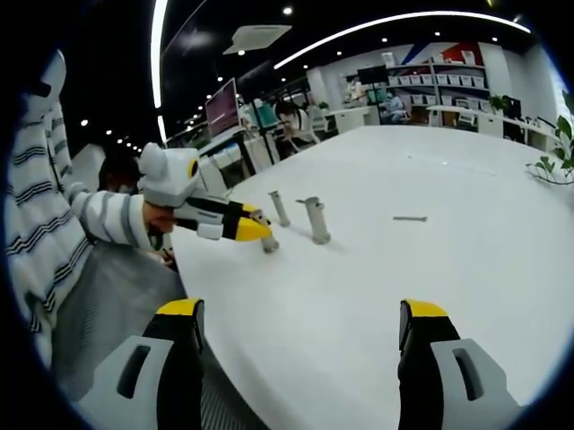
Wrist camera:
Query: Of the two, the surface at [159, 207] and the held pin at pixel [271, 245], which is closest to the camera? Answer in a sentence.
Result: Between the surface at [159, 207] and the held pin at pixel [271, 245], the one that comes first in depth is the surface at [159, 207].
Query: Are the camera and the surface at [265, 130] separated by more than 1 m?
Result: yes
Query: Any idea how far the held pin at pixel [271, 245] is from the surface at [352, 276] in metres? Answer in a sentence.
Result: A straight line from the held pin at pixel [271, 245] to the surface at [352, 276] would be 0.128 m long.
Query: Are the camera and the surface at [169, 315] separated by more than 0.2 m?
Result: no
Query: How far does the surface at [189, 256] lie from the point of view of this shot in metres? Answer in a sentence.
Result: Looking through the camera, the surface at [189, 256] is about 0.335 m away.
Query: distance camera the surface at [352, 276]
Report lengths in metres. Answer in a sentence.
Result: From where the picture was taken, the surface at [352, 276] is about 0.201 m away.
